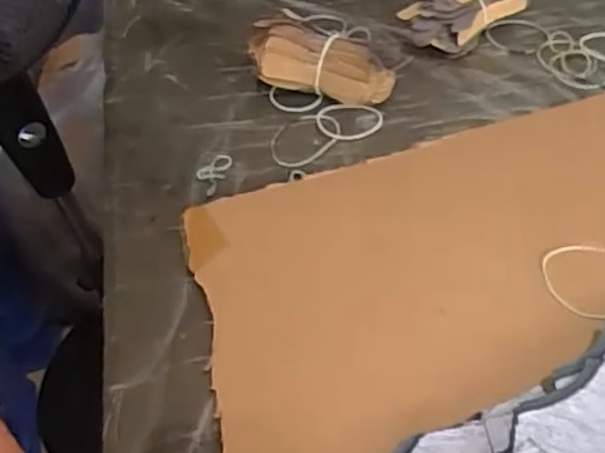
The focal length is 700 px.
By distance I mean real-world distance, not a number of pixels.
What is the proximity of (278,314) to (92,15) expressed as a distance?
119.3cm

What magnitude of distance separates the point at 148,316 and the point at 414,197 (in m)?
0.191

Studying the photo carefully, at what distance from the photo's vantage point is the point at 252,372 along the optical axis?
0.420m

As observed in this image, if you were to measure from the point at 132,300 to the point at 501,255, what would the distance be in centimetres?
23.8

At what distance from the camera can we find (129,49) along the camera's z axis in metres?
0.636

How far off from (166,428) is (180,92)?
29.9 centimetres

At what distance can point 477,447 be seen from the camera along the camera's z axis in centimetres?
36.6

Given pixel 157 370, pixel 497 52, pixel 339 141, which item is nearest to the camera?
pixel 157 370

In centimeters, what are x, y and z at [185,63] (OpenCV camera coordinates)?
(-10.5, -14.6, 62.1)

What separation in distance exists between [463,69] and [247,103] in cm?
18.8

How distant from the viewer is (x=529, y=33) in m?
0.621

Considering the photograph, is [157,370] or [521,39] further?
[521,39]

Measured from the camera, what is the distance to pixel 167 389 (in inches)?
16.53

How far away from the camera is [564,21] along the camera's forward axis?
63.5cm

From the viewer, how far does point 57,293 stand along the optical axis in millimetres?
1102

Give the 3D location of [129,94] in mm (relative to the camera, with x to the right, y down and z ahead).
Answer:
(-145, -111, 590)

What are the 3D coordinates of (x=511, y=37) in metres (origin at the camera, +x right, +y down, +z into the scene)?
(0.191, -0.173, 0.621)

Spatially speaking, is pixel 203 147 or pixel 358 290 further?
pixel 203 147

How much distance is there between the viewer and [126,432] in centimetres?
40.5

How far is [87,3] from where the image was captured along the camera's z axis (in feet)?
4.731

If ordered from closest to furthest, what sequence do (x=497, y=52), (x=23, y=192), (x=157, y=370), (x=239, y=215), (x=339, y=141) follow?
(x=157, y=370)
(x=239, y=215)
(x=339, y=141)
(x=497, y=52)
(x=23, y=192)

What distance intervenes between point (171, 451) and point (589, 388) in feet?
0.732

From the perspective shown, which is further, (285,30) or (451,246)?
(285,30)
